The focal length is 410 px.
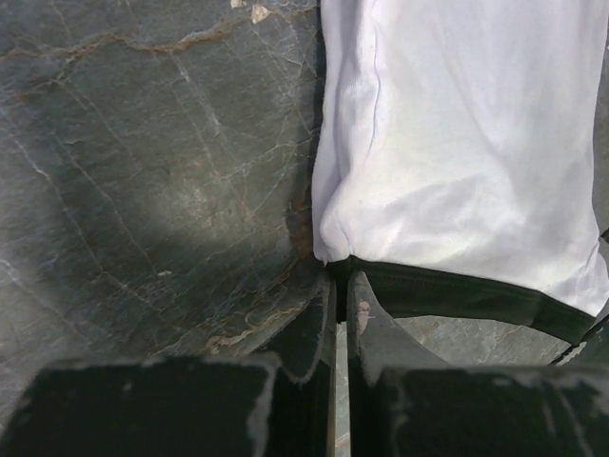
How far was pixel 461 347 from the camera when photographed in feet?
0.66

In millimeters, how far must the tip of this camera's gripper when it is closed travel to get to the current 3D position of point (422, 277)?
41

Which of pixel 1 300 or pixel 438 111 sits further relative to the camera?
pixel 438 111

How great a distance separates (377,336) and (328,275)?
0.177 feet

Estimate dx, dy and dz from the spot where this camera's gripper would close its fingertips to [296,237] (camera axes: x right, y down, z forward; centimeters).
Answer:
(-1.6, -1.6, -0.5)

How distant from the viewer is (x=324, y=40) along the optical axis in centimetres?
13.8

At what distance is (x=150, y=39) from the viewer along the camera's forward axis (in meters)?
0.11

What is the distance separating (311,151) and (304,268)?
0.135ft

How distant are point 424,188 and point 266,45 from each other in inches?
3.23

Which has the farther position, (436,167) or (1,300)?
(436,167)

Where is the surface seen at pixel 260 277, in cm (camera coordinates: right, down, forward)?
(-1.4, 1.6, 13.9)

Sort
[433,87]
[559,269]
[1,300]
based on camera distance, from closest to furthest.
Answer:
[1,300], [433,87], [559,269]

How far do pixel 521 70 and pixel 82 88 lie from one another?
0.18 m

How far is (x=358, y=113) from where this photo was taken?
0.14 m

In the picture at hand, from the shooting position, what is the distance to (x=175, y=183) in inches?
4.77

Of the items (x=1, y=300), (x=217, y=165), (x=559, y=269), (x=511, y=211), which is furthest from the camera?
(x=559, y=269)

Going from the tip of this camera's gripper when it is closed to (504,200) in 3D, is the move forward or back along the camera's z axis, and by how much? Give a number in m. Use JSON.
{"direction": "forward", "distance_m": 0.044}

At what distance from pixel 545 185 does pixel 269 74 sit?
0.540 feet

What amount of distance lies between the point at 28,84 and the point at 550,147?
0.738 feet

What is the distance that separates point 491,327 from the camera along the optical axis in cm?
21.3

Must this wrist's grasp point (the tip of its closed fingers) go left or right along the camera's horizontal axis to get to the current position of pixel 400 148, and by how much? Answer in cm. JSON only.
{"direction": "right", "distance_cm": 2.3}

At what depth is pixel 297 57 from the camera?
134 millimetres

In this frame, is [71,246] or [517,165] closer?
[71,246]

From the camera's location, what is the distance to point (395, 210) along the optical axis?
0.16m

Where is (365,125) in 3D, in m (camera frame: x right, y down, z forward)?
(0.022, -0.037, 0.144)

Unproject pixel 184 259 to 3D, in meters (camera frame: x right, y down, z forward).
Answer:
(-0.035, 0.009, 0.126)

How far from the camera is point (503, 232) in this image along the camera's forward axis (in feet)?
0.64
